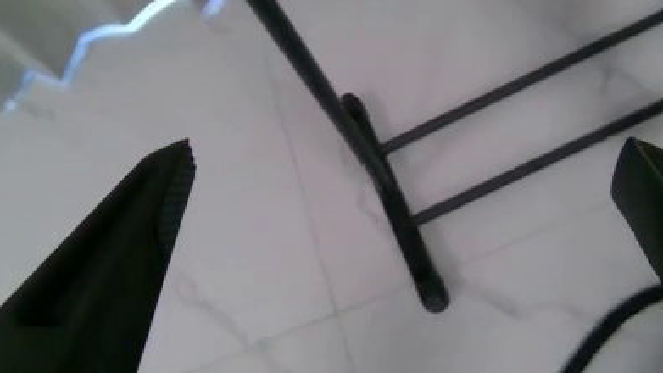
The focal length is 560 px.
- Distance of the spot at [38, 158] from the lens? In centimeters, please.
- It's roughly 121.5 cm from the lens.
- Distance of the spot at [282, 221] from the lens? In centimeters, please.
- It's roughly 94.2 cm from the lens.
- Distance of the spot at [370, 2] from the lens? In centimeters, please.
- It's roughly 108.4 cm from the lens.
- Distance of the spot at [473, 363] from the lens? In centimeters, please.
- It's roughly 74.3 cm from the lens.
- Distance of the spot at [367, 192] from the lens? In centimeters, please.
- It's roughly 90.9 cm from the lens.
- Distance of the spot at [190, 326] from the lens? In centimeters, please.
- It's roughly 92.0 cm from the lens.
